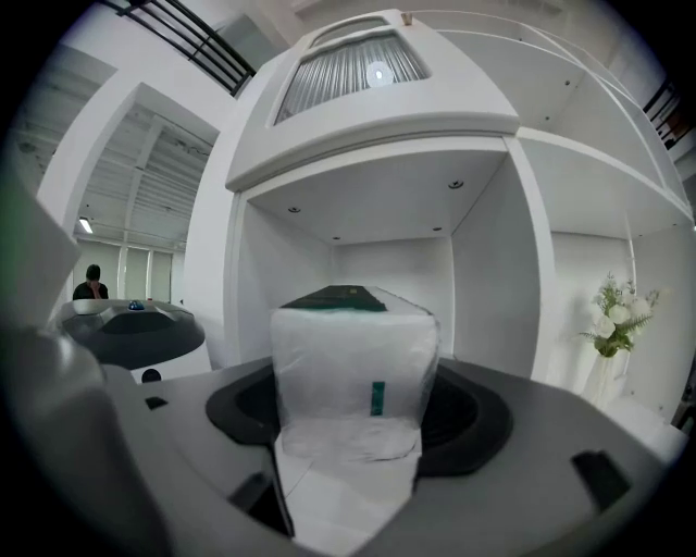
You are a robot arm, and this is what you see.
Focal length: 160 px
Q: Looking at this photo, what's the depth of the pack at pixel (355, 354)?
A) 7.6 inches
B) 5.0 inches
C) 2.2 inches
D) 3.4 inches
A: C) 2.2 inches
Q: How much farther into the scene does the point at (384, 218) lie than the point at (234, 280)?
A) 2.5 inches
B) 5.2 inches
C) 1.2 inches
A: A) 2.5 inches
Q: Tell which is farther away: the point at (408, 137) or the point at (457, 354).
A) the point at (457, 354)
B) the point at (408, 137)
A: A) the point at (457, 354)
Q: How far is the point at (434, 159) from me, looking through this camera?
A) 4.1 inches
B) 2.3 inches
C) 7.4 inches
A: A) 4.1 inches
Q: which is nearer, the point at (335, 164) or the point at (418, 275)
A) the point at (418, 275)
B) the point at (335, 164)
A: B) the point at (335, 164)
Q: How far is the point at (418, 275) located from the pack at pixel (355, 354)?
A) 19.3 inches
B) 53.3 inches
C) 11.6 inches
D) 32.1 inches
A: C) 11.6 inches
